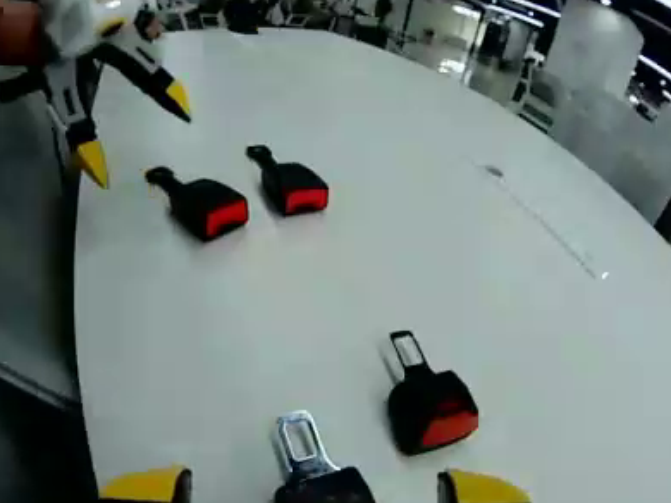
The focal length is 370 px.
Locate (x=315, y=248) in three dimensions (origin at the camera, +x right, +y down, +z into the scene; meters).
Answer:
(-0.013, -0.002, 0.239)

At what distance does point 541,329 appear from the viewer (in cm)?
22.5

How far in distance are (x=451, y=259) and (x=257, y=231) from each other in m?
0.137

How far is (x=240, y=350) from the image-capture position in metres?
0.185

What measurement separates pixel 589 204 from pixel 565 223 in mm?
88

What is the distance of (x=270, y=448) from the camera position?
0.153m

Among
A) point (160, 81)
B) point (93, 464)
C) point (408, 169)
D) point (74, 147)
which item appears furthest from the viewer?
point (408, 169)

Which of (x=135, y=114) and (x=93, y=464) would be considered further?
(x=135, y=114)

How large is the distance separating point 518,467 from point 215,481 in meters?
0.165

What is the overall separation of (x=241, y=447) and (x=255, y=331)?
0.211 feet

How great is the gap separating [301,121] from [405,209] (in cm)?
14.6

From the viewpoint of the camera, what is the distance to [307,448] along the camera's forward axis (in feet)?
0.509

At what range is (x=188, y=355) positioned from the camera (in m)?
0.178

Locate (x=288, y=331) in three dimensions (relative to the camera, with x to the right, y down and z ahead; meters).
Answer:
(-0.026, 0.044, 0.197)

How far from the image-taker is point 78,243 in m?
0.218

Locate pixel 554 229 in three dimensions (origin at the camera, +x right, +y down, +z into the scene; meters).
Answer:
(0.209, -0.029, 0.304)

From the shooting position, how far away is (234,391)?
0.556 feet

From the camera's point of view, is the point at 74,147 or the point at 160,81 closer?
the point at 74,147

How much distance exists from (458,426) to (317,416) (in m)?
0.072

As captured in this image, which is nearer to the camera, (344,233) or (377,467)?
(377,467)

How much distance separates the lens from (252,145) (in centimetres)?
31.1

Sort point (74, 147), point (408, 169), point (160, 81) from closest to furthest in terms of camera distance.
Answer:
point (74, 147) → point (160, 81) → point (408, 169)

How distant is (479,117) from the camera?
433mm
